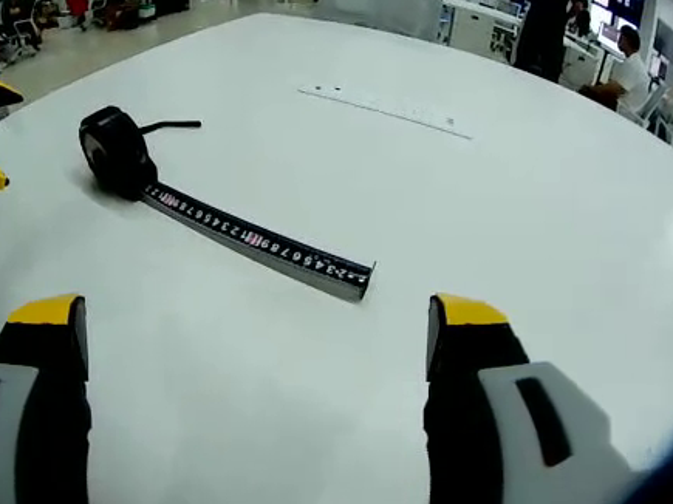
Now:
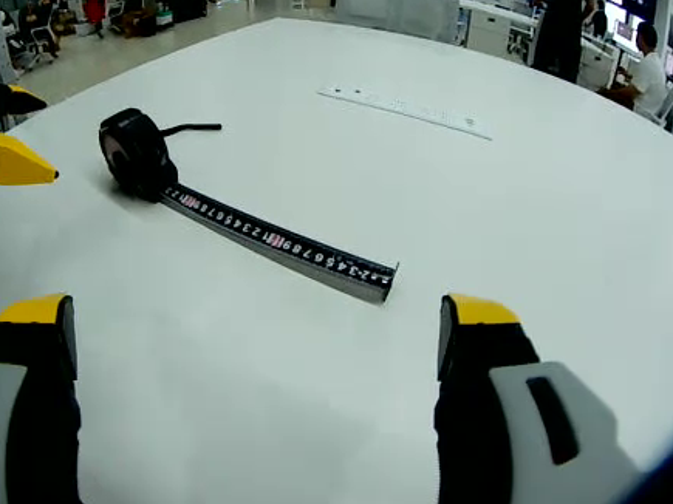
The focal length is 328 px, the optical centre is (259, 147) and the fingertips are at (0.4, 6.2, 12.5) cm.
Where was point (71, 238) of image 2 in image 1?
[54, 238]
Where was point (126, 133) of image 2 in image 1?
[105, 132]
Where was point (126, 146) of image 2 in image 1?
[105, 144]
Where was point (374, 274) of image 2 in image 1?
[351, 273]
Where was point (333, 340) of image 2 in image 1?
[311, 339]
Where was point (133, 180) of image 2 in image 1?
[113, 178]
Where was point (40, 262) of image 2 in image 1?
[24, 261]
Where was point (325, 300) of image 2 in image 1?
[304, 298]
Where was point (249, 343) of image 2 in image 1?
[229, 342]
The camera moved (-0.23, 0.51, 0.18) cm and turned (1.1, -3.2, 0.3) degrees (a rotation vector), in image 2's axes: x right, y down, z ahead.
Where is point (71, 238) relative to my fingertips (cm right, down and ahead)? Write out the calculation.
In image 1: (54, 238)
Lens distortion: too large to triangulate
Depth by eye: about 28.7 cm
Right of the camera: about -19.2 cm
Down from the camera: about 9.4 cm
Offset = (right, down, depth) - fingertips = (-19.2, 9.4, 28.7) - (0.4, 6.2, 12.5) = (-19.6, 3.2, 16.2) cm
Between the fingers? no
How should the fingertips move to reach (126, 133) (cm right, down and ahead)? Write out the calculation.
In image 1: (105, 132)
Lens distortion: small
Without the rotation = (105, 132) rotated by (-1.1, 3.2, -0.3) degrees = (127, 139)
Disparity in y = 139 - 133 = 6 px, too small to triangulate
Depth by eye: about 30.8 cm
Right of the camera: about -13.3 cm
Down from the camera: about -1.3 cm
Offset = (right, down, depth) - fingertips = (-13.3, -1.3, 30.8) - (0.4, 6.2, 12.5) = (-13.7, -7.5, 18.3) cm
Between the fingers? no
